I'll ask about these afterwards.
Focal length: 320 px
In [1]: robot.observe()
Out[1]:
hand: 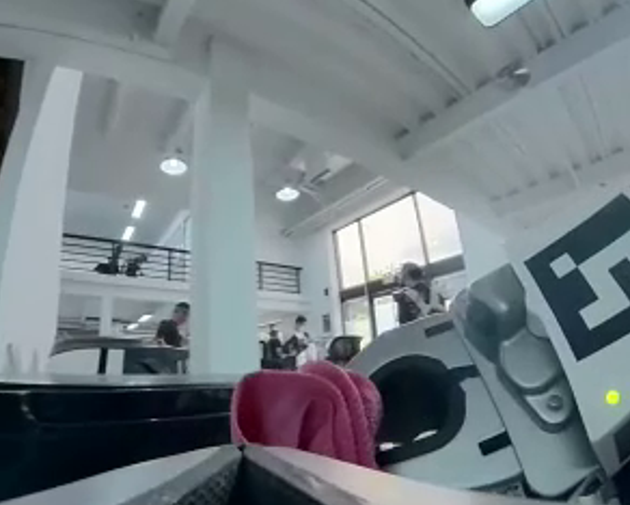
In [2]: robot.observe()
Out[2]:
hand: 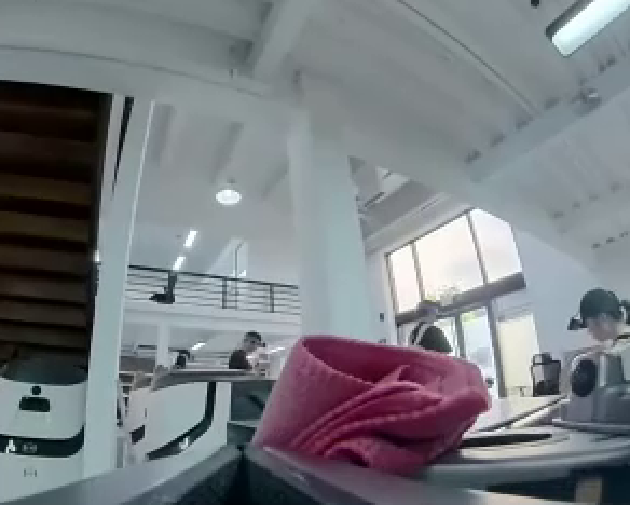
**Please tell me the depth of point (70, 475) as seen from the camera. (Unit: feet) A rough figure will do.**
4

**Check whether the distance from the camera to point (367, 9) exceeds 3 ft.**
yes

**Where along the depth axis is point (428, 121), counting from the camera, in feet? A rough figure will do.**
7

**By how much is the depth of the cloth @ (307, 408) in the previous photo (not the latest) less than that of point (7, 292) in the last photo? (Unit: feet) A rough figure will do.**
5

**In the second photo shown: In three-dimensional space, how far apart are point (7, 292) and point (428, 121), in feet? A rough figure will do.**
11

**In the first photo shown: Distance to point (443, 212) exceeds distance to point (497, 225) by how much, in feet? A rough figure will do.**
8

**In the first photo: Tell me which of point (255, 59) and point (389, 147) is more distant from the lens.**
point (389, 147)

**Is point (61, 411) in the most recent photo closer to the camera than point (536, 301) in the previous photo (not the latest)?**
no

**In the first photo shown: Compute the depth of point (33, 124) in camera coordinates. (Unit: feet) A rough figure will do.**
4

